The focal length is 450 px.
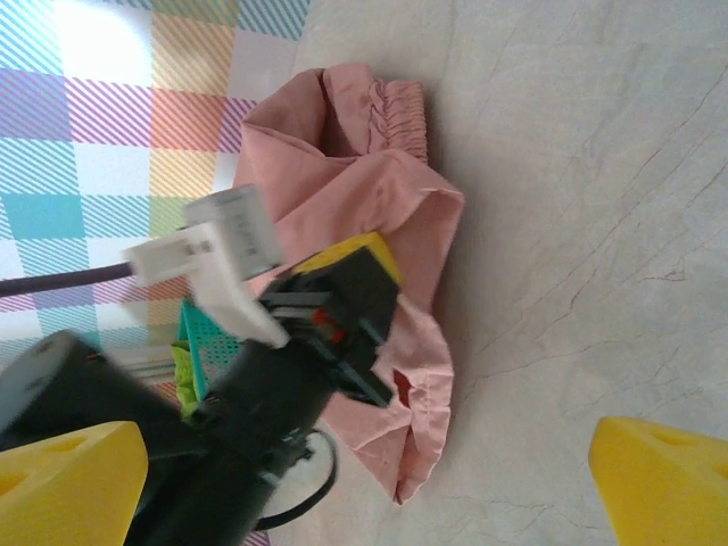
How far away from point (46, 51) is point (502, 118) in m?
0.48

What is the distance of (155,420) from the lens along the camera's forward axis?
16.6 centimetres

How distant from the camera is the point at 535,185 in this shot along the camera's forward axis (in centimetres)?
25.6

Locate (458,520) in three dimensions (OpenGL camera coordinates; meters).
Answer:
(0.076, -0.186, -0.335)

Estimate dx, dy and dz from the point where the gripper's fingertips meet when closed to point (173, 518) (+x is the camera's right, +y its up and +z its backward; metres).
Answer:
(-0.072, -0.058, -0.076)

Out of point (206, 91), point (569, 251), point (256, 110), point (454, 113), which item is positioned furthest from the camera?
point (206, 91)

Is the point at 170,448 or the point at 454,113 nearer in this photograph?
the point at 170,448

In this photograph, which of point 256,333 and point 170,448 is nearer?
point 170,448

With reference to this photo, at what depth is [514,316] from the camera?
27.6 cm

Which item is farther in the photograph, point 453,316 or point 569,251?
point 453,316

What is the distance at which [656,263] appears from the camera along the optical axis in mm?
201

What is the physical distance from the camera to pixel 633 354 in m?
0.21

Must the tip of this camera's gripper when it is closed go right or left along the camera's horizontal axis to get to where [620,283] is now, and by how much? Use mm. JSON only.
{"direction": "right", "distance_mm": 126}

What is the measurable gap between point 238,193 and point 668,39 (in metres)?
0.20

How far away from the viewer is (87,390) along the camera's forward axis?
15.0 centimetres

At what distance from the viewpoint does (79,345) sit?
15.8 cm

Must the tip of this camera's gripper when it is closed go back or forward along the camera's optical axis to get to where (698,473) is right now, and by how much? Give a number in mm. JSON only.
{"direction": "back", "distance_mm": 27}

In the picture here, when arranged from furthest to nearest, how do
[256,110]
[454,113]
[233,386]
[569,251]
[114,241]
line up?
[114,241]
[256,110]
[454,113]
[569,251]
[233,386]

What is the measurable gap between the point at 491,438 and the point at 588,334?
10.7cm

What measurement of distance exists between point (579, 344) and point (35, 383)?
0.798ft

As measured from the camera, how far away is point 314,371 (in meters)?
0.22

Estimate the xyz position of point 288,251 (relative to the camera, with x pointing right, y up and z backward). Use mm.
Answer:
(-50, 16, -321)

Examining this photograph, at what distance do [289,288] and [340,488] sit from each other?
368 millimetres

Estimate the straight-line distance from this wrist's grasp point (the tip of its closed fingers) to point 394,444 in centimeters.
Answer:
29.7

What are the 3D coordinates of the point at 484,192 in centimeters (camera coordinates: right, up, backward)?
(8.2, 5.3, -29.2)

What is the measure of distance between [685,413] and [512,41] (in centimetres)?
21.7

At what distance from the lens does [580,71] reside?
8.93 inches
